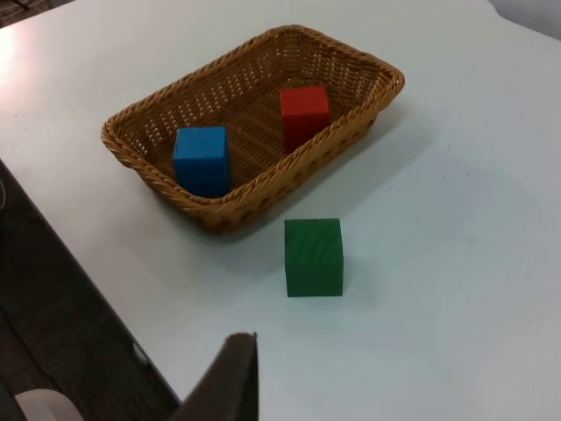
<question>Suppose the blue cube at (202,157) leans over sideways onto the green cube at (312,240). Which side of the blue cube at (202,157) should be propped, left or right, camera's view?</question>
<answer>right</answer>
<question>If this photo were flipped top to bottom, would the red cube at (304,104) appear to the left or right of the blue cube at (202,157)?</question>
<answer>right</answer>
